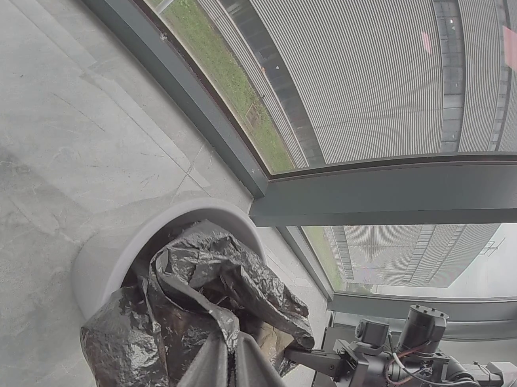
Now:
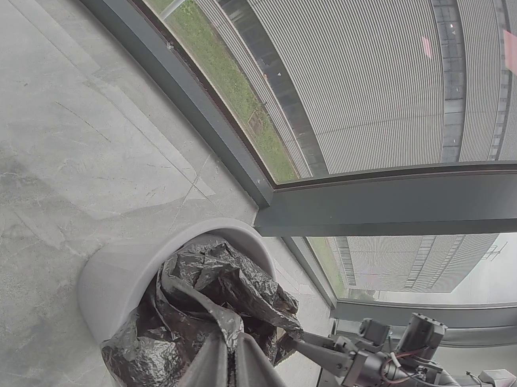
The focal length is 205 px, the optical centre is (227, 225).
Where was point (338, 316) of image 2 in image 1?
[335, 308]
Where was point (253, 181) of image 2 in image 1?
[248, 171]
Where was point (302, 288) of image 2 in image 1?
[299, 280]
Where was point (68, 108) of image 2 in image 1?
[62, 98]
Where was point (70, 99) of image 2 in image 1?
[64, 90]
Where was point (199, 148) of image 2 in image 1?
[193, 138]
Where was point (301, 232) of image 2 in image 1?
[297, 222]
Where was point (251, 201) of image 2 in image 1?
[246, 191]
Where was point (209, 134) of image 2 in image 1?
[202, 124]
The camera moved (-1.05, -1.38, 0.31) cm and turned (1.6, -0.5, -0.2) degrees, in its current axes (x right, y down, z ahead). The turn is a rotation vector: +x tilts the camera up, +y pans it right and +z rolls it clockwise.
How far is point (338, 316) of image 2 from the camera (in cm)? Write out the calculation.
Match in image 1: (335, 308)
Lens distortion: too large to triangulate
Depth by eye ≈ 167.2 cm
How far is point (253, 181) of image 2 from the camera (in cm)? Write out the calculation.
Match in image 1: (248, 171)
Lens distortion: small
Without the rotation = (248, 171) rotated by (-1.6, 0.5, 0.2) degrees = (250, 177)
Parallax in y = 177 - 181 = -4 px, too small to triangulate
Depth by eye ≈ 57.8 cm
